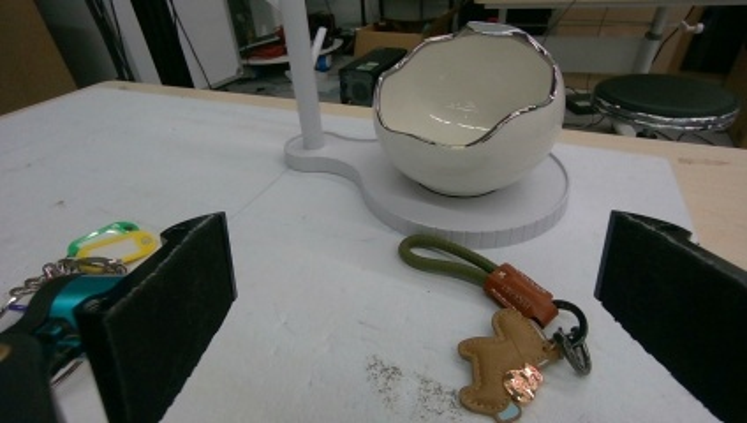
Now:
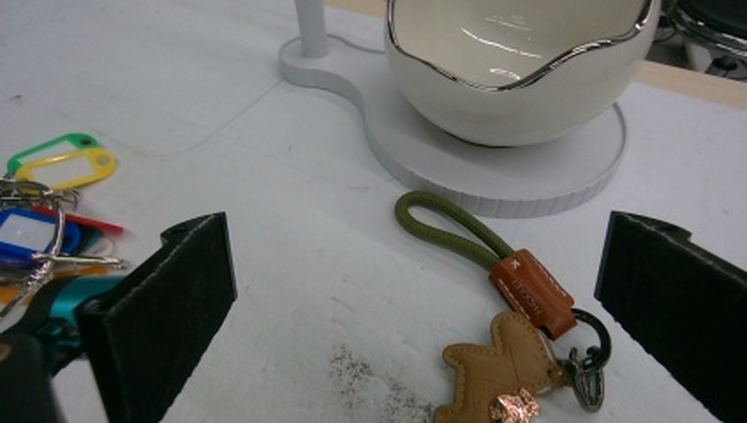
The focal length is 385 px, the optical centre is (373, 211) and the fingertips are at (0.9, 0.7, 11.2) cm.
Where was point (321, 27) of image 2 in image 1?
[319, 125]
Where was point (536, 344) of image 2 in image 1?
[530, 330]
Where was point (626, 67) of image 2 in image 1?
[551, 124]
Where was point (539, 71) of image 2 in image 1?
[491, 130]
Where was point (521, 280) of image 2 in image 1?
[508, 285]
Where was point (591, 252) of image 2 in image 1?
[562, 264]
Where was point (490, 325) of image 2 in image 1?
[491, 322]
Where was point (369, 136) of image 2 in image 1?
[367, 201]
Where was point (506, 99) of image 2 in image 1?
[472, 153]
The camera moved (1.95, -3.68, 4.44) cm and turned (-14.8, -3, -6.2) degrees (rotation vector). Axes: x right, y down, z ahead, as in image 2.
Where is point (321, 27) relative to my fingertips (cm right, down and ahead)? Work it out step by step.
Match in image 1: (319, 125)
Lens distortion: small
Without the rotation = (319, 125) rotated by (14.8, 3, 6.2) degrees = (351, 8)
Disparity in x = 351 - 321 = 30 px
Pixels from centre = 351 - 373 = -22 px
Depth = (focal length * move right - pixels from centre * move ahead) / disparity = (385 * 1.95 - (-22) * 4.44) / 30 = (750.75 - (-97.68)) / 30 = 848.43 / 30 = 28.3 cm
Right of the camera = (x - centre x) * depth / focal length = (321 - 373) * 28.3 / 385 = -3.8 cm
Down from the camera = (y - centre y) * depth / focal length = (27 - 211) * 28.3 / 385 = -13.5 cm
From the fingertips = (right, down, depth) - fingertips = (-3.8, -13.5, 28.3) - (0.9, 0.7, 11.2) = (-4.7, -14.2, 17.1) cm
Is that point where the fingertips would close? no
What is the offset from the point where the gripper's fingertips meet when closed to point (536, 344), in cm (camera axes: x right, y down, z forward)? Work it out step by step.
Match in image 1: (530, 330)
Lens distortion: small
Without the rotation = (530, 330) rotated by (14.8, 3, 6.2) degrees = (537, 245)
Disparity in y = 245 - 344 = -99 px
Pixels from centre = 245 - 211 = 34 px
Depth = (focal length * move down - pixels from centre * move ahead) / disparity = (385 * (-3.68) - 34 * 4.44) / (-99) = (-1416.8 - 150.96) / (-99) = -1567.76 / (-99) = 15.8 cm
Right of the camera = (x - centre x) * depth / focal length = (536 - 373) * 15.8 / 385 = 6.7 cm
Down from the camera = (y - centre y) * depth / focal length = (344 - 211) * 15.8 / 385 = 5.5 cm
From the fingertips = (right, down, depth) - fingertips = (6.7, 5.5, 15.8) - (0.9, 0.7, 11.2) = (5.8, 4.8, 4.6) cm
Is that point where the fingertips would close? no
